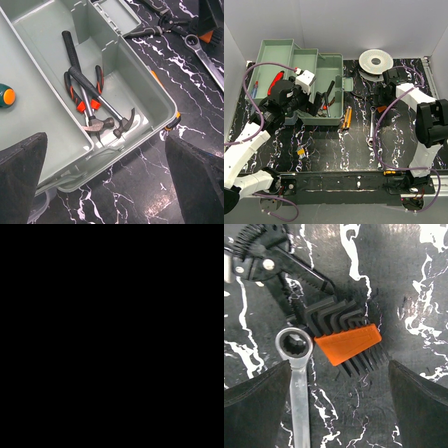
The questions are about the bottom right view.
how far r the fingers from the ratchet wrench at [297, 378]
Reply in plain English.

The distance separating the ratchet wrench at [297, 378] from the fingertips is 5.3 cm.

